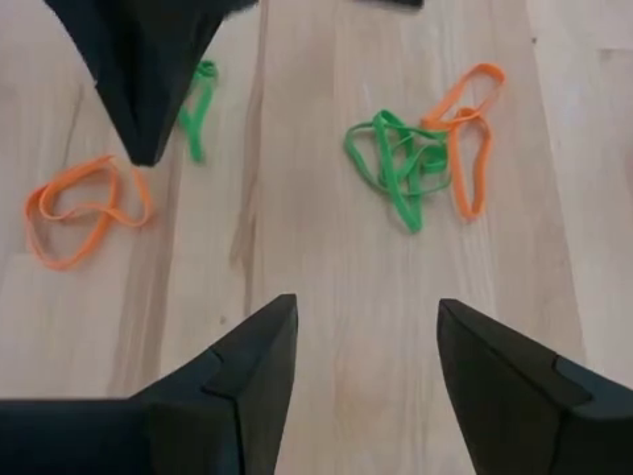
i need the depth for point <576, 360>
Round it. Spell it out. Answer: Twenty-three centimetres.
Which is nearer to the camera, would you say: point <405, 360> or point <467, 74>? Answer: Point <405, 360>.
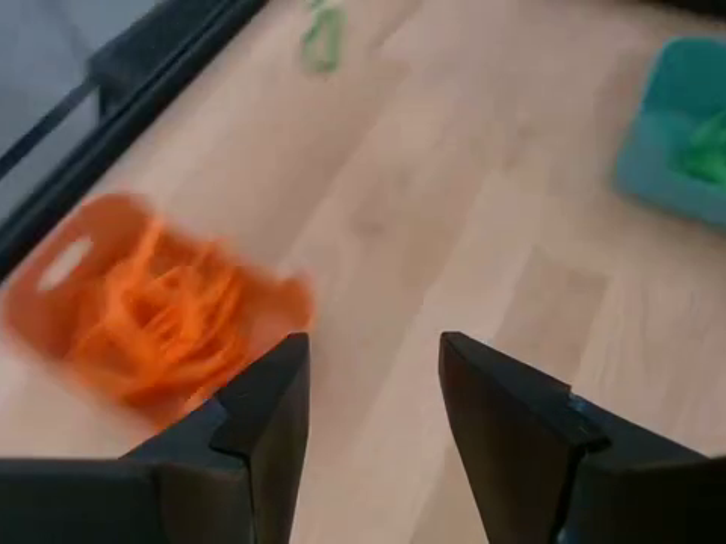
i need the depth for point <342, 514>
Round it. Spell it out. Answer: Twenty-five centimetres.
Which is nearer to the camera, would you say: point <31, 159> or point <327, 248>? Answer: Point <327, 248>.
